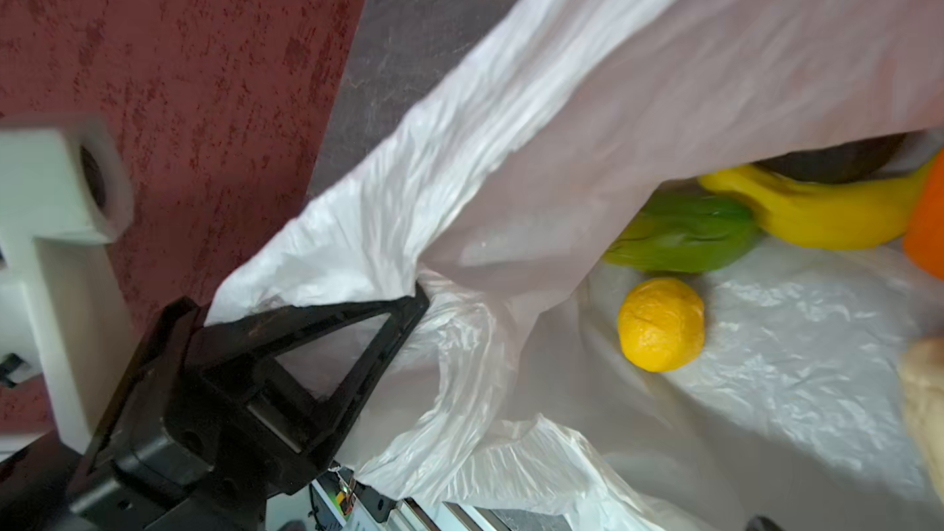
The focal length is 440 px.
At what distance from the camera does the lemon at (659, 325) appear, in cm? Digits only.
26

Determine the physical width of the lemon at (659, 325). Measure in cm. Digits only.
5

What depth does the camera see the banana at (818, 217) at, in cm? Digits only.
23

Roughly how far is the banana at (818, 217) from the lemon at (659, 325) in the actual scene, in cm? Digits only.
10

